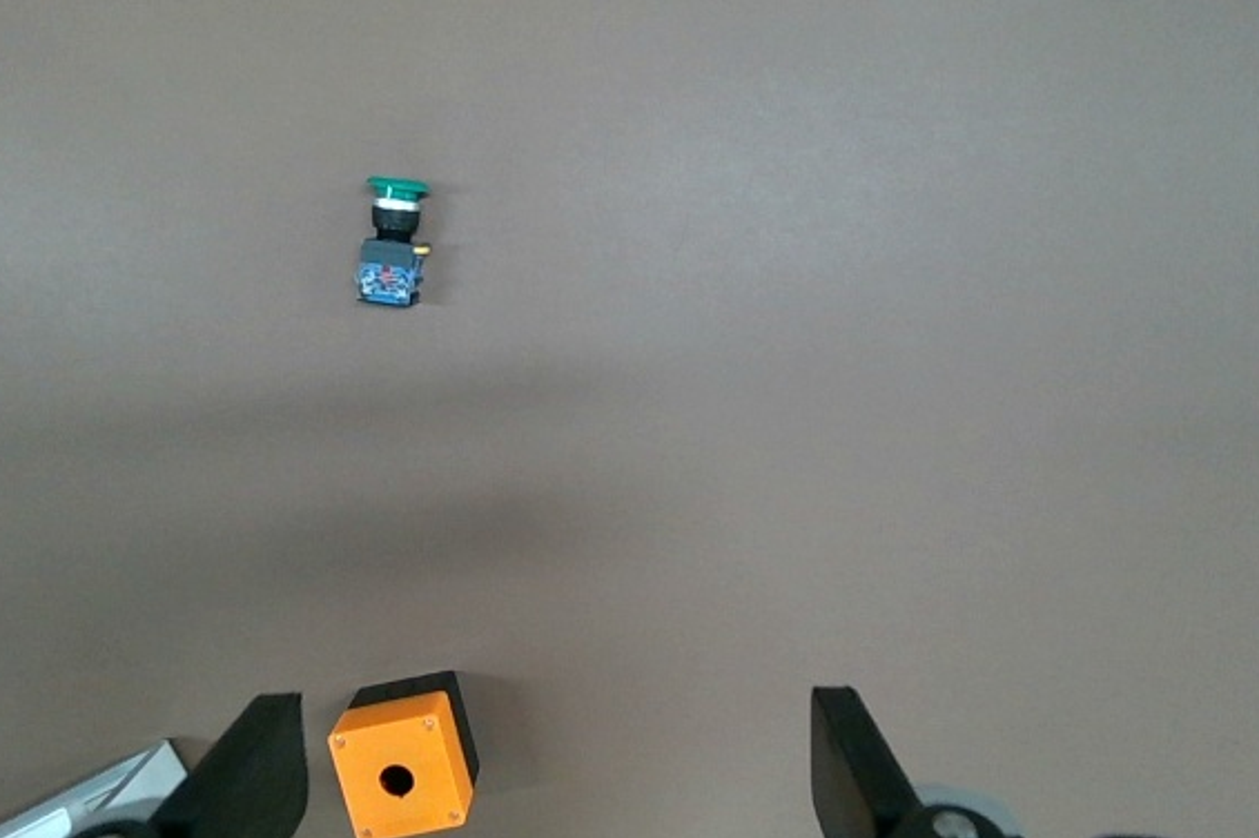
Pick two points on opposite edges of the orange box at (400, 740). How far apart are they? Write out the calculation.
Actual size ~ 9.4 cm
Endpoints: (389, 685), (419, 832)
Size in pixels = sqrt((419 - 389)**2 + (832 - 685)**2) = 150 px
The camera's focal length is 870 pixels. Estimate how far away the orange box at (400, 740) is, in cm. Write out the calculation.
Depth = focal length * actual size / size in pixels = 870 * 9.4 / 150 = 54.5 cm
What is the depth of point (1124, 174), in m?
0.553
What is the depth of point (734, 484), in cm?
58.5
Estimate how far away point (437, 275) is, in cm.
56.5
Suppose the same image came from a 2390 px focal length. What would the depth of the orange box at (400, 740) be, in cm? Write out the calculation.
Depth = focal length * actual size / size in pixels = 2390 * 9.4 / 150 = 149.8 cm
